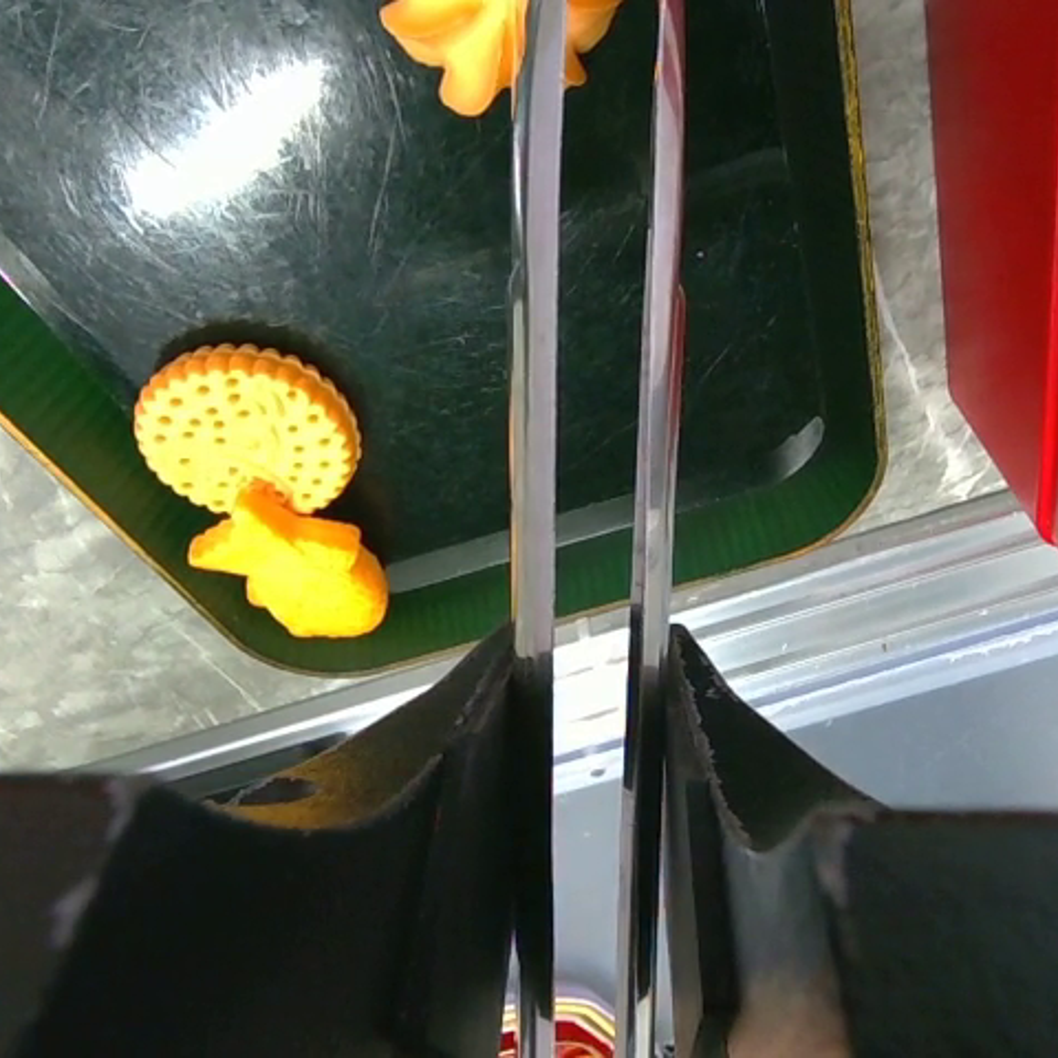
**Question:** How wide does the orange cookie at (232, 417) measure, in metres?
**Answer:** approx. 0.048 metres

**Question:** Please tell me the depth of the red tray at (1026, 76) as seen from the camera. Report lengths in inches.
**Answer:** approx. 5.3 inches

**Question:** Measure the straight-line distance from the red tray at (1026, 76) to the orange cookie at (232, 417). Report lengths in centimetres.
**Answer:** approx. 17.0 centimetres

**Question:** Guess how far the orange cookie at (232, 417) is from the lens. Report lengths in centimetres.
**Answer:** approx. 19.4 centimetres

